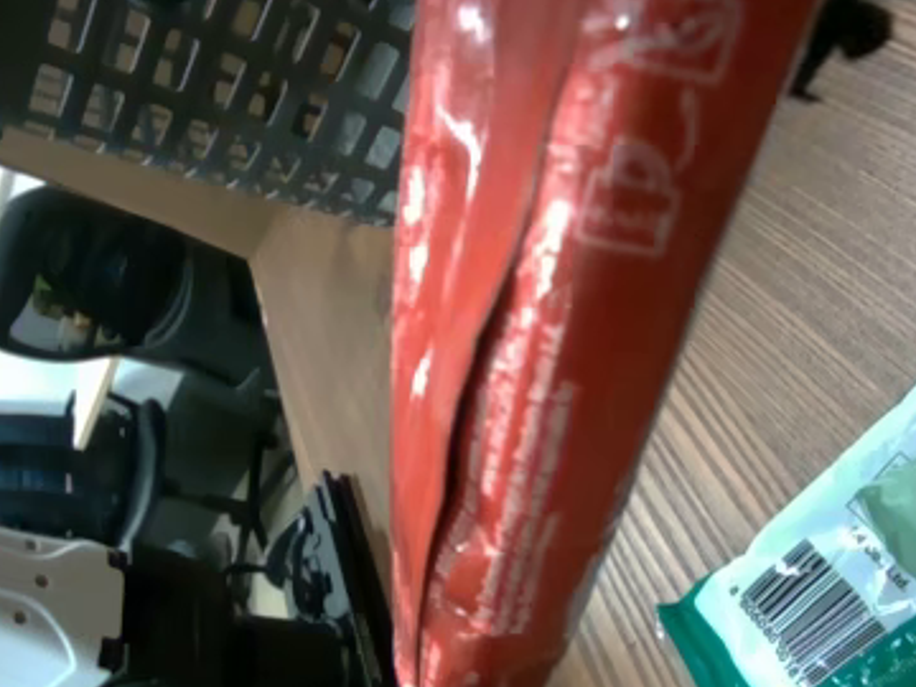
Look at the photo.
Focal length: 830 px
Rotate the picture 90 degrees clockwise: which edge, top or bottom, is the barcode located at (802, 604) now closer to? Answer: bottom
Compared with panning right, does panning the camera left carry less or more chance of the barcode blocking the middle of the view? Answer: less
